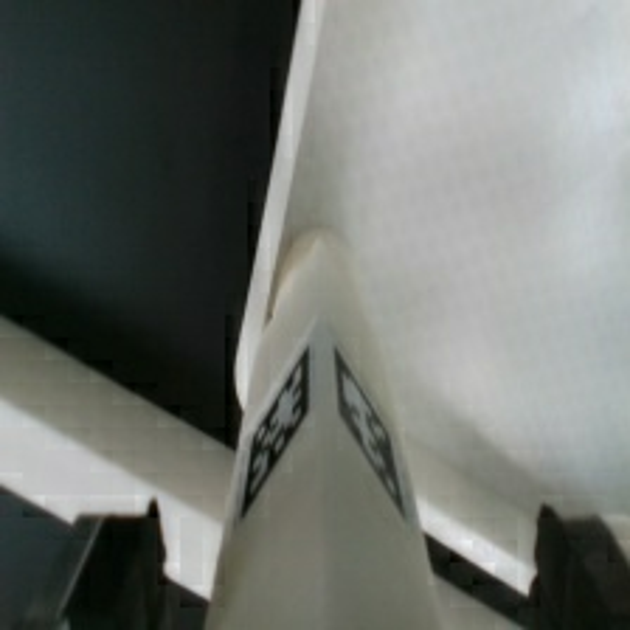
viewer distance to pixel (46, 52) - 6.4 inches
pixel (32, 88) z distance from camera - 6.5 inches
pixel (324, 223) depth estimate - 6.8 inches
